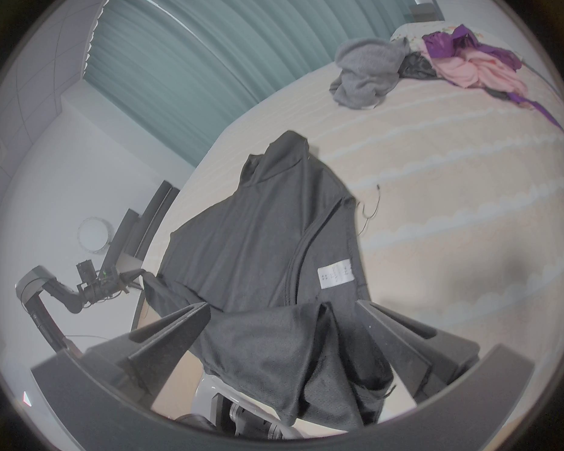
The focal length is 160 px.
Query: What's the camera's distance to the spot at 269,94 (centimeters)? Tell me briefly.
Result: The spot at 269,94 sits 121.8 cm from the camera.
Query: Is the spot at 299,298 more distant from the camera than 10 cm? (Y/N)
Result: Y
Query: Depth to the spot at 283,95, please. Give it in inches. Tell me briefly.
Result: The depth of the spot at 283,95 is 28.6 in.
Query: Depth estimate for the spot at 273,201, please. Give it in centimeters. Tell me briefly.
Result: The distance from the camera to the spot at 273,201 is 24.3 cm.
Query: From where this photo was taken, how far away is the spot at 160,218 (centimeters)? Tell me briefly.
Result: The spot at 160,218 has a depth from the camera of 183.7 cm.
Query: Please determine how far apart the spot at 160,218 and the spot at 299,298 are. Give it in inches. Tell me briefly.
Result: The distance from the spot at 160,218 to the spot at 299,298 is 94.8 in.
